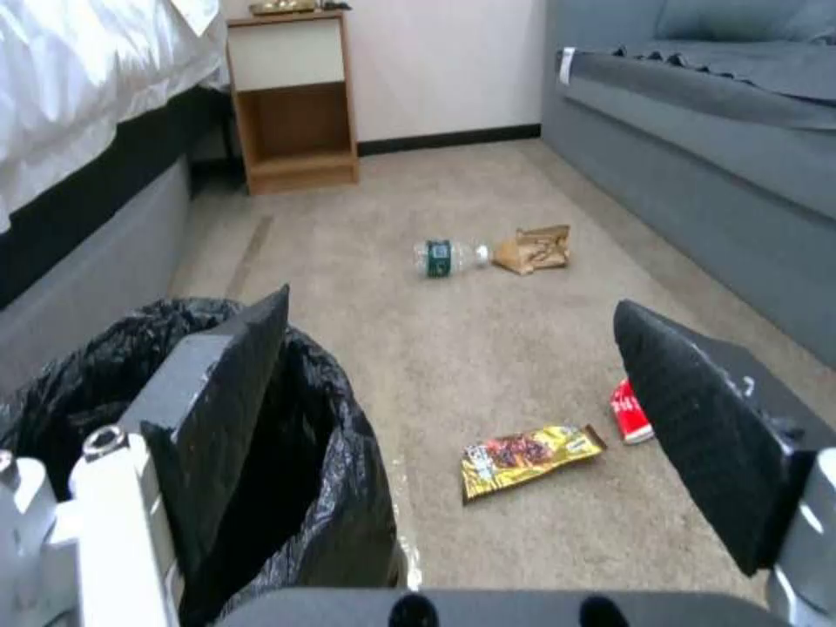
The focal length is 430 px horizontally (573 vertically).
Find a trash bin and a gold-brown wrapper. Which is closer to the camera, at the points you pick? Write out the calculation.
Trash bin: pixel (318, 545), depth ≈ 19.7 cm
Gold-brown wrapper: pixel (497, 464), depth ≈ 58.3 cm
Compare the depths: 19.7 < 58.3
Answer: trash bin
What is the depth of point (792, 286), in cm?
74.1
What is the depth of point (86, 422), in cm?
31.9
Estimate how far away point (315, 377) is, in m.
0.298
